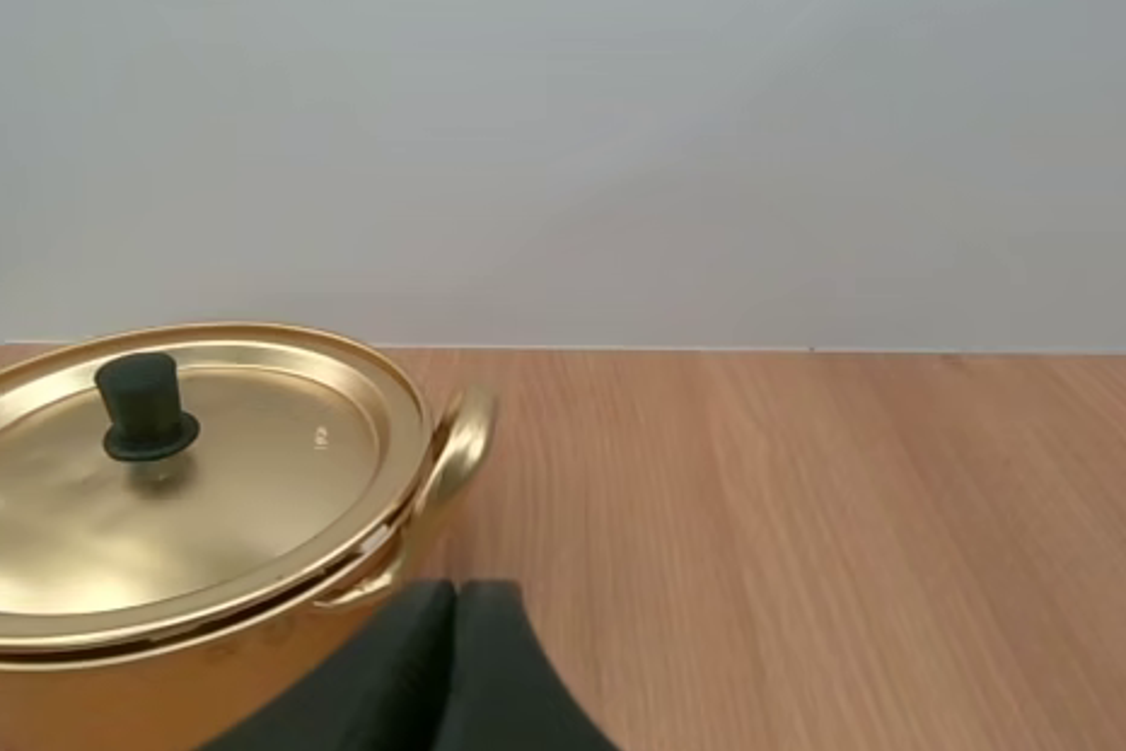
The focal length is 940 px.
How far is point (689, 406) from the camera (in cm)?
45.2
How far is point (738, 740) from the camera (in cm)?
28.1
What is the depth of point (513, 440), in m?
0.426
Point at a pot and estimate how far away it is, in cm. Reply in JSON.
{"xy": [90, 703], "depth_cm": 23.5}
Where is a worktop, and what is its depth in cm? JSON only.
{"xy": [933, 602], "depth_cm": 33.3}
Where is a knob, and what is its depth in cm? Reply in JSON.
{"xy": [143, 404], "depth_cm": 27.3}
